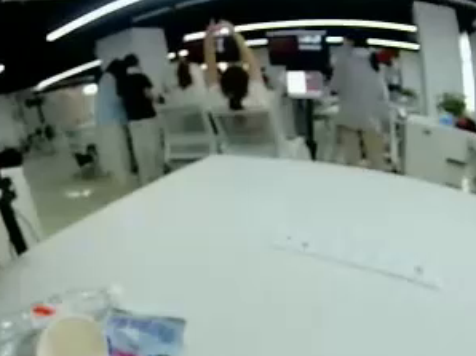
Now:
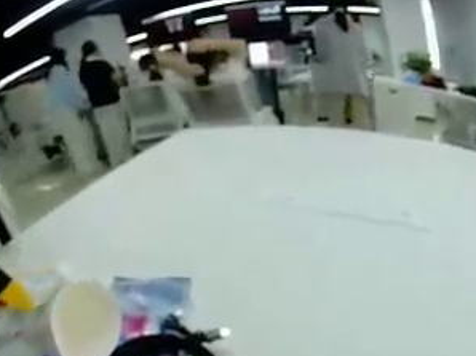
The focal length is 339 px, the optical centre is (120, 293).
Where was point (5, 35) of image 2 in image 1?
[48, 39]
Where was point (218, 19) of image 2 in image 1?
[259, 43]
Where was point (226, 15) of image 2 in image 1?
[267, 40]
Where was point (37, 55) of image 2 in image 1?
[78, 61]
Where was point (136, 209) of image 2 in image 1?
[149, 237]
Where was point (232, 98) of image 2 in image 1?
[264, 125]
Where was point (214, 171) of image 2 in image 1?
[233, 204]
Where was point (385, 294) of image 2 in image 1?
out of view
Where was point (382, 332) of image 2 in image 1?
out of view
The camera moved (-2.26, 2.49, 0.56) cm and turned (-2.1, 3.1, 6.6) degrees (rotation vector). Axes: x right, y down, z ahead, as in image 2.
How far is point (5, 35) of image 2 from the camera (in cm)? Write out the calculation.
Match in image 1: (48, 39)
Lens distortion: too large to triangulate
Depth by eye: about 376.8 cm
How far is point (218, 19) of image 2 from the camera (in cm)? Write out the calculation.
Match in image 1: (259, 43)
Lens distortion: too large to triangulate
Depth by eye: about 245.6 cm
